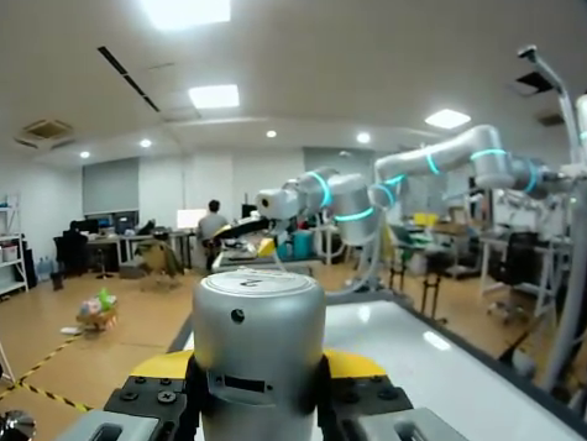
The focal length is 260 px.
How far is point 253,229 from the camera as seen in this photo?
2.063ft

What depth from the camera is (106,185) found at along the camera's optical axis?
4531mm

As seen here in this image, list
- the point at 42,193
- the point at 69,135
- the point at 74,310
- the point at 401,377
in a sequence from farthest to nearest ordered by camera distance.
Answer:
the point at 42,193, the point at 69,135, the point at 74,310, the point at 401,377

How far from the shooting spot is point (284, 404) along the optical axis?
0.071 meters

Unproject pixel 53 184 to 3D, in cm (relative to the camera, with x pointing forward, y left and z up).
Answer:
(364.2, 482.7, 87.4)

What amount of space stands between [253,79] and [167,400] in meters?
3.218

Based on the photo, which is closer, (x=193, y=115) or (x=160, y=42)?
(x=160, y=42)

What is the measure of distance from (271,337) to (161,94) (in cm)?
346.1

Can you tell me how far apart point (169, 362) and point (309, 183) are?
2.012 ft

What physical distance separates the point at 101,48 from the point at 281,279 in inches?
103.35

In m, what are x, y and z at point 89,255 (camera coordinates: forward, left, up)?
(4.124, 4.129, -0.638)

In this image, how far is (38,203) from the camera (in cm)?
322.1

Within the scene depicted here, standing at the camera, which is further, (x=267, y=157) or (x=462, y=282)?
(x=267, y=157)

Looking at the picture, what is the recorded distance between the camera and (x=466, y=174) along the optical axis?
16.413ft

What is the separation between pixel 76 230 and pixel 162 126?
3.028m

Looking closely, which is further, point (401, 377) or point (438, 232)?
point (438, 232)

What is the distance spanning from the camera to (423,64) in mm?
2230

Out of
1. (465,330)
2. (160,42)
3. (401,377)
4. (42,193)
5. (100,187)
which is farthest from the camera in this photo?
(100,187)

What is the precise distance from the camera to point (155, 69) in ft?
6.904

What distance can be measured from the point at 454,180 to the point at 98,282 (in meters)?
7.287

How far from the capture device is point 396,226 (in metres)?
2.620

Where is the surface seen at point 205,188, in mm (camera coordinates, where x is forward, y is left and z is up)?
(4873, 1690, 643)

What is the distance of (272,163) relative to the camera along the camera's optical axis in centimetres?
507.6
